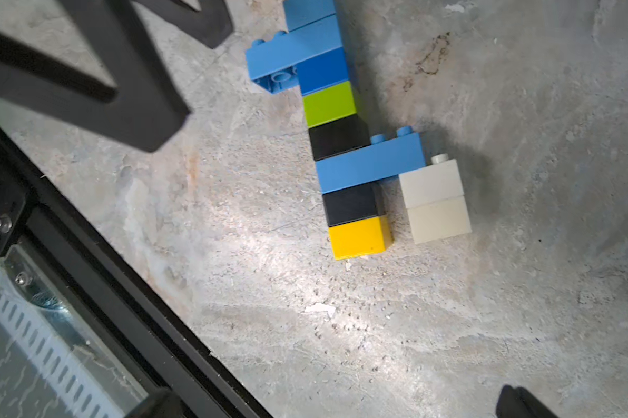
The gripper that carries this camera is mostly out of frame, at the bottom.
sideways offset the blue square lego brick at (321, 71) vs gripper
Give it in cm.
left 0.8 centimeters
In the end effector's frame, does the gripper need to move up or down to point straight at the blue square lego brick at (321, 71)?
up
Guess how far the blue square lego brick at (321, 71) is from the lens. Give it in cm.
~21.6 centimeters
